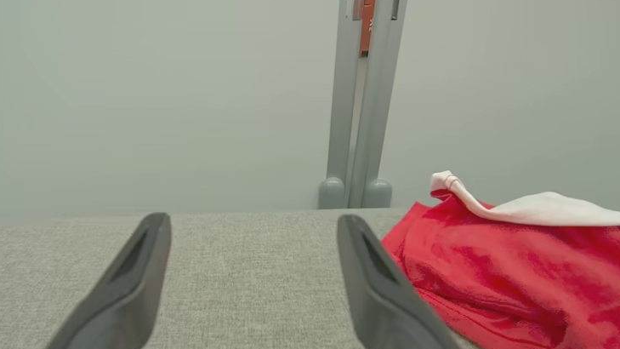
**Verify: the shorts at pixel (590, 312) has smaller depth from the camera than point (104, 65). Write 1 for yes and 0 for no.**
1

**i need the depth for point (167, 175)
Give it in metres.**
Somewhere near 0.607 metres.

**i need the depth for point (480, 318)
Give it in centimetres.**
About 21.1 centimetres.

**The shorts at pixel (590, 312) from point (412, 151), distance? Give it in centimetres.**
Close to 47.0 centimetres.

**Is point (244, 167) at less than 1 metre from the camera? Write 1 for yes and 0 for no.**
1

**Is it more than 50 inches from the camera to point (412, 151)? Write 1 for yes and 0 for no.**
0

